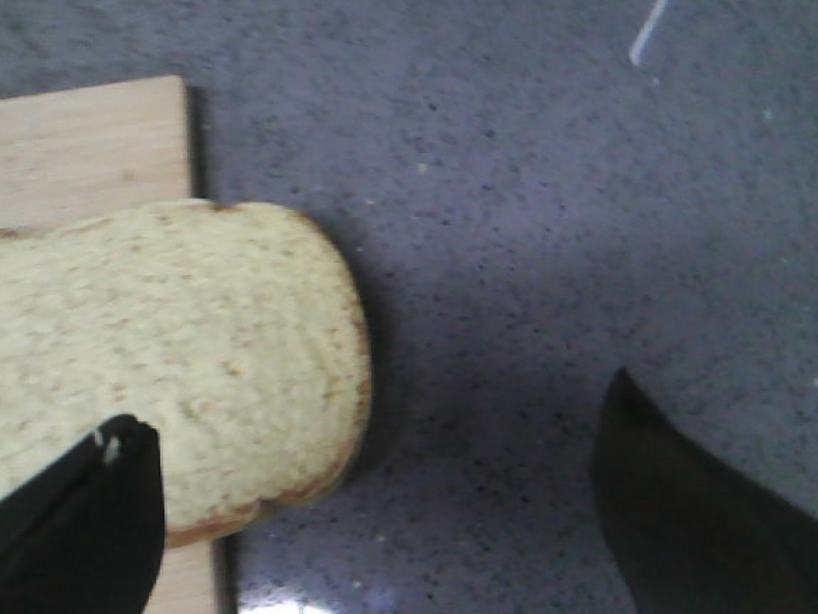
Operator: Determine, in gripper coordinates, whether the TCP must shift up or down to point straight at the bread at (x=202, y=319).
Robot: Down.
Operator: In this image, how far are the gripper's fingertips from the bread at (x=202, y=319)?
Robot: 0.132 meters.
